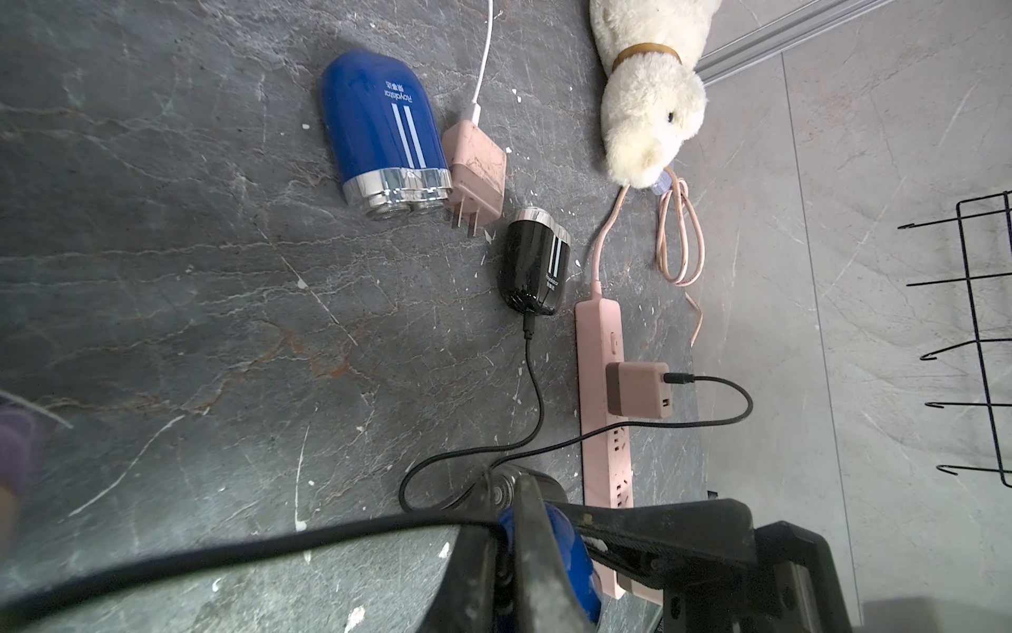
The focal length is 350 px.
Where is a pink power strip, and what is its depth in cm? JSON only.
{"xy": [601, 334], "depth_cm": 31.1}
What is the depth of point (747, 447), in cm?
62.3
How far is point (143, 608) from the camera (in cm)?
11.1
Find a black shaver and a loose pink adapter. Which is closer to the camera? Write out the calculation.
Black shaver: at (534, 268), depth ~ 24.0 cm
Loose pink adapter: at (474, 169), depth ~ 20.7 cm
Comparison: 20.7 < 24.0
Answer: loose pink adapter
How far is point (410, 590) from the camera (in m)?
0.179
